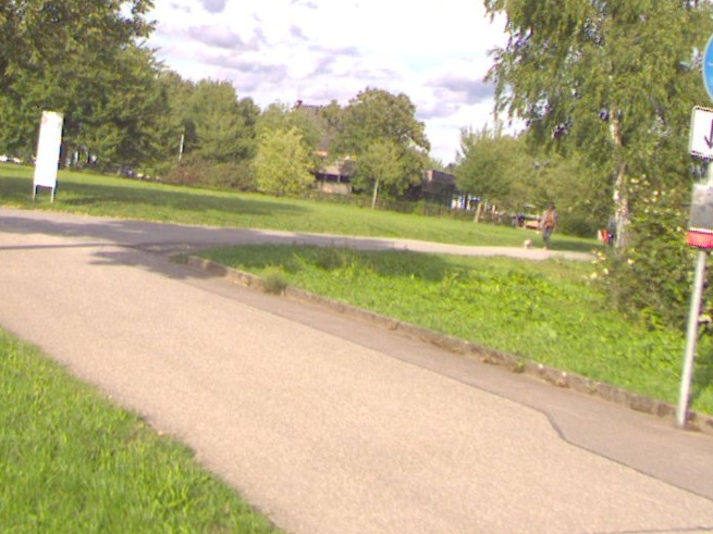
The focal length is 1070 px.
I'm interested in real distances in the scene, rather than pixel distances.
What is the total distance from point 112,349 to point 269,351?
139 centimetres

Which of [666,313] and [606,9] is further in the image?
[606,9]

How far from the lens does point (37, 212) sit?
833 inches

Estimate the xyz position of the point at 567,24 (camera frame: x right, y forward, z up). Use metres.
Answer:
(6.13, 33.29, 7.01)

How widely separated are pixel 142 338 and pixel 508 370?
3.13m

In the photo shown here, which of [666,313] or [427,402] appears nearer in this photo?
[427,402]

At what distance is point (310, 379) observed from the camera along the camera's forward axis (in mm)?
7917

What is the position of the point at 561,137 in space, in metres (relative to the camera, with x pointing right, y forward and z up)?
(6.39, 36.28, 4.08)

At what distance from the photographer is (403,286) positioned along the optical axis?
609 inches

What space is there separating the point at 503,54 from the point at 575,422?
27.3m

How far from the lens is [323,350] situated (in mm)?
9203

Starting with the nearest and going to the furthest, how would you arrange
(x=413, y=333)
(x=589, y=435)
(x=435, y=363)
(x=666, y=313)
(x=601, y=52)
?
(x=589, y=435)
(x=435, y=363)
(x=413, y=333)
(x=666, y=313)
(x=601, y=52)

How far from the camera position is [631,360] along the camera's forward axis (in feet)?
37.0

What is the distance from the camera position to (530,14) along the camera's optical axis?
33.7 metres

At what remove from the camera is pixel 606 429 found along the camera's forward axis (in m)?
7.93

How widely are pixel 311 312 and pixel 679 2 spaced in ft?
89.1

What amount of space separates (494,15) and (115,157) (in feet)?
81.7

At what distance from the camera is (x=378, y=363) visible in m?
9.03

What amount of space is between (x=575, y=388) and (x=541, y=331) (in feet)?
11.4

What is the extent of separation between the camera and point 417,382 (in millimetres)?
8519

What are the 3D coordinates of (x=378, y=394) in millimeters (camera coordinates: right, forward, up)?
(123, 7795, -850)

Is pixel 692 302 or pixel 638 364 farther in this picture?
pixel 692 302

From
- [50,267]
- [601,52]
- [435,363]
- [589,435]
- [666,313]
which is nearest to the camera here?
[589,435]
